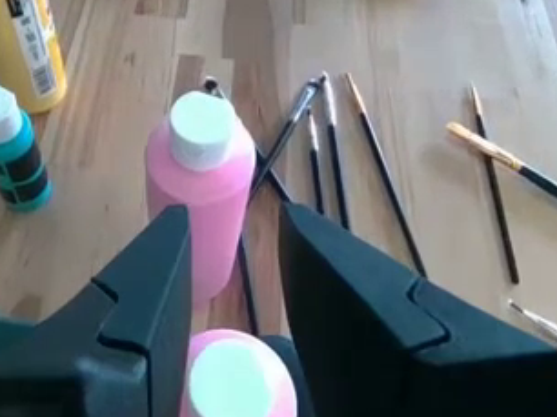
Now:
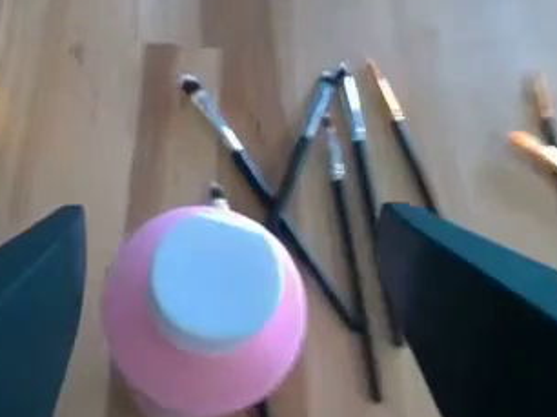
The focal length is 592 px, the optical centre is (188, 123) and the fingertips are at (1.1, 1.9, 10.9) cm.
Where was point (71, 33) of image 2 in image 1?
[127, 46]
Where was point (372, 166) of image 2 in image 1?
[341, 143]
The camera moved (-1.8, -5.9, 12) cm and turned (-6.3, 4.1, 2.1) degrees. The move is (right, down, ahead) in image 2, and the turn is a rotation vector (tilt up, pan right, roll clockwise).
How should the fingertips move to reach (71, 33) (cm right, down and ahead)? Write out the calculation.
Match in image 1: (127, 46)
Lens distortion: small
Without the rotation = (127, 46) rotated by (6.3, -4.1, -2.1) degrees = (78, -19)
Shift in y = -19 - 33 = -52 px
Pixels from centre = -19 - 123 = -142 px
Depth = (focal length · move down - pixels from centre · move ahead) / shift = (592 · (-5.9) - (-142) · 12) / (-52) = (-3492.8 - (-1704)) / (-52) = -1788.8 / (-52) = 34.4 cm
Right of the camera = (x - centre x) · depth / focal length = (71 - 188) · 34.4 / 592 = -6.8 cm
Down from the camera = (y - centre y) · depth / focal length = (33 - 123) · 34.4 / 592 = -5.2 cm
Offset = (right, down, depth) - fingertips = (-6.8, -5.2, 34.4) - (1.1, 1.9, 10.9) = (-7.9, -7.1, 23.5) cm
Between the fingers? no
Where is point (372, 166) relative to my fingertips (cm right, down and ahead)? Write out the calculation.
Match in image 1: (341, 143)
Lens distortion: small
Without the rotation = (341, 143) rotated by (6.3, -4.1, -2.1) degrees = (296, 73)
Shift in y = 73 - 166 = -93 px
Pixels from centre = 73 - 123 = -50 px
Depth = (focal length · move down - pixels from centre · move ahead) / shift = (592 · (-5.9) - (-50) · 12) / (-93) = (-3492.8 - (-600)) / (-93) = -2892.8 / (-93) = 31.1 cm
Right of the camera = (x - centre x) · depth / focal length = (372 - 188) · 31.1 / 592 = 9.7 cm
Down from the camera = (y - centre y) · depth / focal length = (166 - 123) · 31.1 / 592 = 2.3 cm
Offset = (right, down, depth) - fingertips = (9.7, 2.3, 31.1) - (1.1, 1.9, 10.9) = (8.6, 0.4, 20.2) cm
Between the fingers? no
